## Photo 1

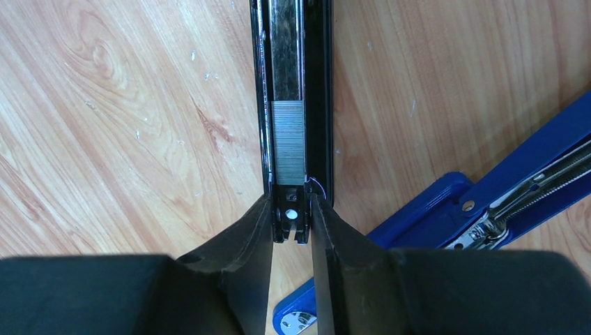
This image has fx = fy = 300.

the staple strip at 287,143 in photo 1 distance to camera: 12.3 centimeters
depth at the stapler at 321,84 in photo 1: 12.2 centimeters
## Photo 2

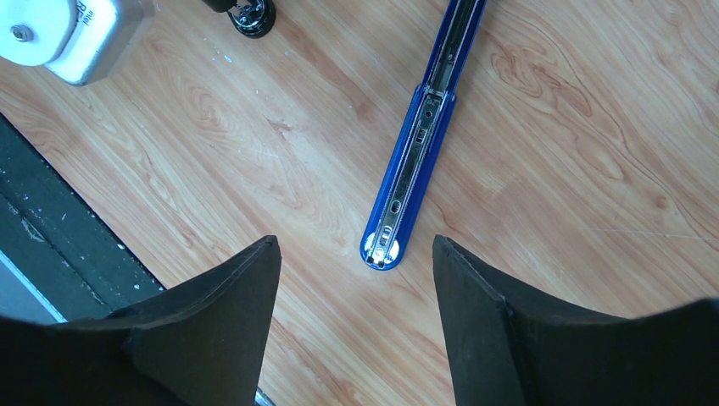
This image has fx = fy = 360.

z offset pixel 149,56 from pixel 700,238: 6.7 centimeters
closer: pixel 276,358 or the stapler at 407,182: The stapler at 407,182
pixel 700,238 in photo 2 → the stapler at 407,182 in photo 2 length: 21.3 centimeters
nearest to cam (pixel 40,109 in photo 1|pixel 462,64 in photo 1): Pixel 462,64 in photo 1
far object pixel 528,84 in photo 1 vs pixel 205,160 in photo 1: Pixel 205,160 in photo 1
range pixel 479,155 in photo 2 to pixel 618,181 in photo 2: 10.0 centimeters
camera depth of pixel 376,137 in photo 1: 14.3 centimeters
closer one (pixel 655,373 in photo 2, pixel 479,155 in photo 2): Pixel 655,373 in photo 2
